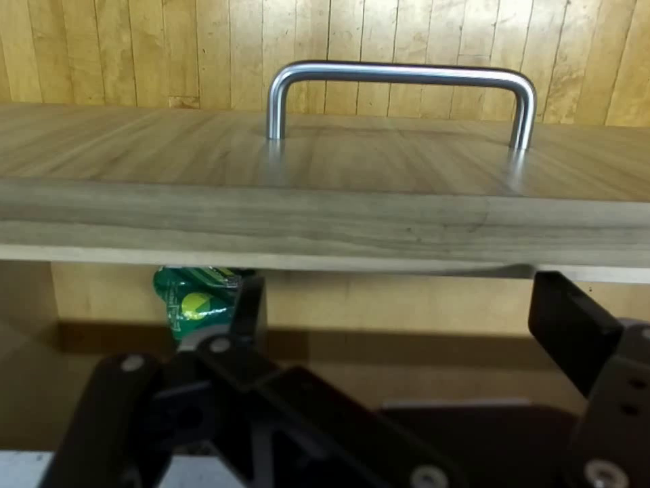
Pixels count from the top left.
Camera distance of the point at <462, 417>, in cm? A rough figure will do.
10

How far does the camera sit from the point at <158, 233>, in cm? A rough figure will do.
14

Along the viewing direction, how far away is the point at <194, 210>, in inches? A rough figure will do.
5

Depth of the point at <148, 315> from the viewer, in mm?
262

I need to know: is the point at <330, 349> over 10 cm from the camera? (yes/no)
Yes.

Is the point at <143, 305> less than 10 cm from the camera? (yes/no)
No.

